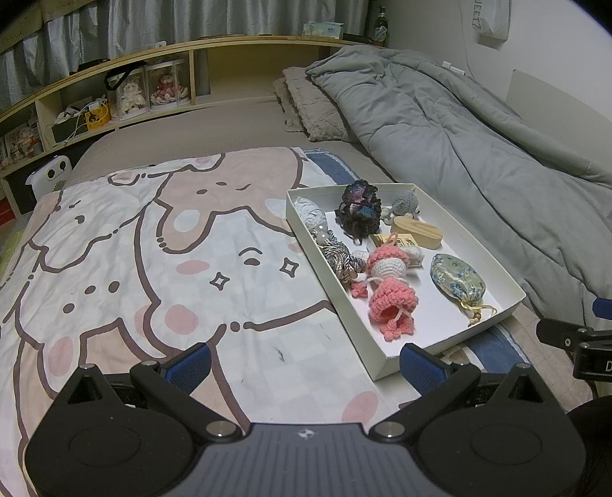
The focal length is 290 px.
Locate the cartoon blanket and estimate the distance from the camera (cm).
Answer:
[152,267], 37.5 cm

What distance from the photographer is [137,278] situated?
35.7cm

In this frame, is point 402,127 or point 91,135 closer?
point 402,127

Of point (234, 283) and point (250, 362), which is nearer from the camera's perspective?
point (250, 362)

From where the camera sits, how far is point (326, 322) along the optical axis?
340 mm

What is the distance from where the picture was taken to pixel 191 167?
1.917ft

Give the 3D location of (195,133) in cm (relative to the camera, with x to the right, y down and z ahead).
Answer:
(-34.6, -46.1, 77.0)

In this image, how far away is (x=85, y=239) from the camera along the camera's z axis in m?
0.40

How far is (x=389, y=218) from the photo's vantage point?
1.578ft

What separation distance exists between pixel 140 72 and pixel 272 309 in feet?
3.83

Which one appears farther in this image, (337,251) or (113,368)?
(337,251)

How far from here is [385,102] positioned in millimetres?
671

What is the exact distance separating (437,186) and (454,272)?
0.26m

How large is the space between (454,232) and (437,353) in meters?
0.25

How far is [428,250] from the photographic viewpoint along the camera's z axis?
1.469ft

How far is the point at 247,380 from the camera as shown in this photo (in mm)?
276

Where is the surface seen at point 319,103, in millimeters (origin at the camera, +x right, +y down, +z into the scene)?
(45, -560, 778)

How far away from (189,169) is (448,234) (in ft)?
1.83
